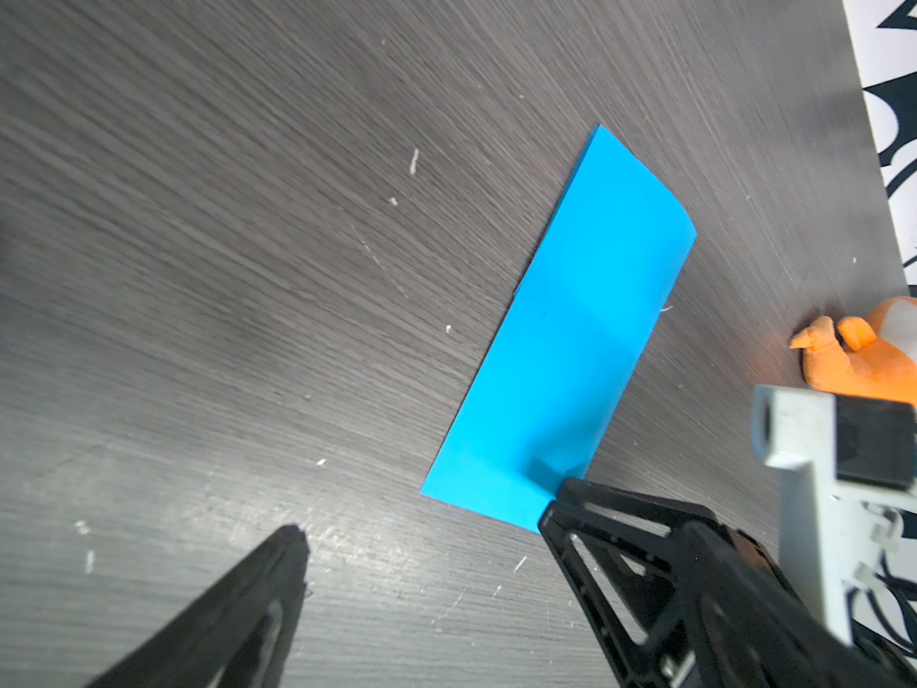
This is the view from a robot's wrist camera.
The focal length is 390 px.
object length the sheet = 8.3 in.
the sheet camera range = 8.5 in.
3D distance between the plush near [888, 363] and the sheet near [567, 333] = 15.2 in.
